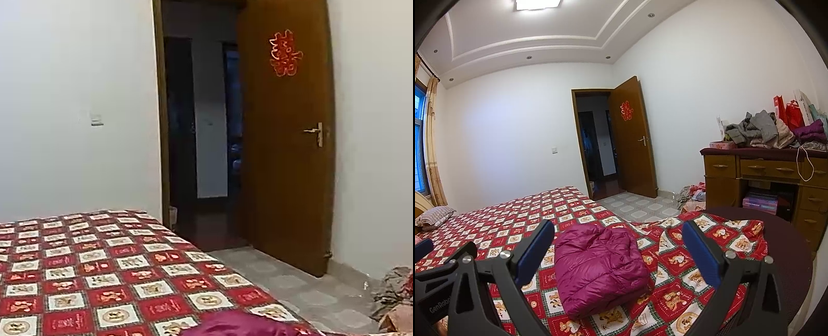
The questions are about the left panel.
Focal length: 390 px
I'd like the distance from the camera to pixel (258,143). 3.31 m
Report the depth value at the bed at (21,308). 0.64 m
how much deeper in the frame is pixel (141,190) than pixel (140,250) 1.48 m
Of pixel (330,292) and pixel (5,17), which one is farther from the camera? pixel (330,292)
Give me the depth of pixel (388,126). 2.23 m
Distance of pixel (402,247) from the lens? 2.13 m
